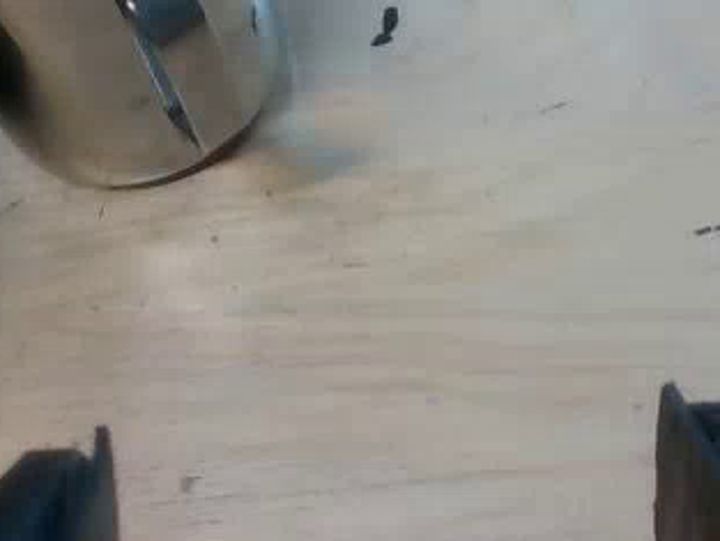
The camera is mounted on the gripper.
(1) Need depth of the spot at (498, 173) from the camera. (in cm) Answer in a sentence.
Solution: The distance between the lens and the spot at (498, 173) is 32.8 centimetres.
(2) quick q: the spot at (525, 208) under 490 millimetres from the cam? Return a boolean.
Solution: true
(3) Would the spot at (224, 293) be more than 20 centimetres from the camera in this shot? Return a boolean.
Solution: true
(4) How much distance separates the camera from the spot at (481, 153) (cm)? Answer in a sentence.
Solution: The spot at (481, 153) lies at roughly 33.2 centimetres from the camera.
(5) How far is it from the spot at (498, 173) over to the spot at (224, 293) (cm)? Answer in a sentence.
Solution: The distance of the spot at (498, 173) from the spot at (224, 293) is about 7.0 centimetres.
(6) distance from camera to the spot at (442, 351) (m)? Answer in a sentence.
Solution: Along the camera's viewing axis, the spot at (442, 351) is 0.306 metres out.
